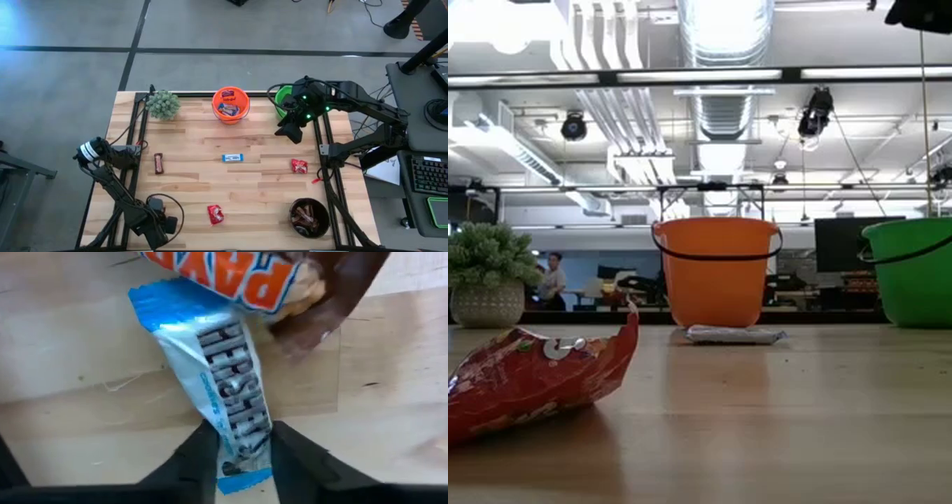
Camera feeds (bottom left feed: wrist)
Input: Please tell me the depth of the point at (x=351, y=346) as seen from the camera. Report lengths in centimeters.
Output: Somewhere near 9 centimeters.
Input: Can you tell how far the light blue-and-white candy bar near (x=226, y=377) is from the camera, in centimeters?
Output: 8 centimeters.
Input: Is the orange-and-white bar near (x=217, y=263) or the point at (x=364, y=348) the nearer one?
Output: The orange-and-white bar near (x=217, y=263) is closer.
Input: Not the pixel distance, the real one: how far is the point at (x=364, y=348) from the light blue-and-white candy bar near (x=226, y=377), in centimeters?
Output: Roughly 5 centimeters.
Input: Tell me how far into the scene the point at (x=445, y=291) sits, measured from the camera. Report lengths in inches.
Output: That's 3 inches.
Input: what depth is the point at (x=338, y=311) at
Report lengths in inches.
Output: It's 3 inches away.
